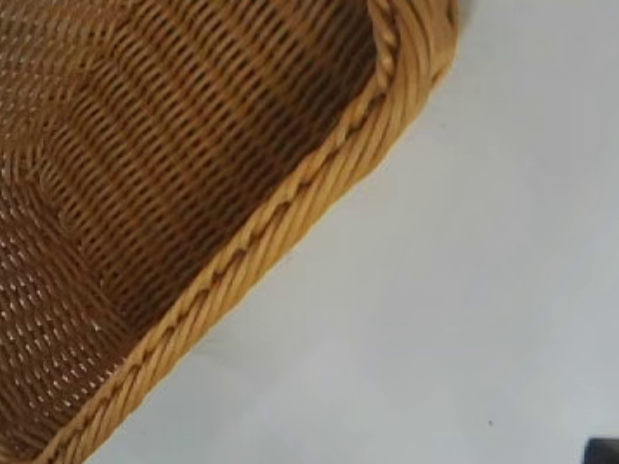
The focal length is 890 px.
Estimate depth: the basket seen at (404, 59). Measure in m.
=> From the lens, the basket seen at (404, 59) is about 0.251m away.
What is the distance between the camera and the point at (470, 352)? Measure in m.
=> In this image, the depth of the point at (470, 352) is roughly 0.314m.
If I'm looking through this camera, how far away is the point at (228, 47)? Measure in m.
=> The distance between the lens and the point at (228, 47) is 0.348m.
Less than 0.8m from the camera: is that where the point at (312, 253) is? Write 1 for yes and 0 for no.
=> 1
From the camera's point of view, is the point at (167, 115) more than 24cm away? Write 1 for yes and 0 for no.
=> 1
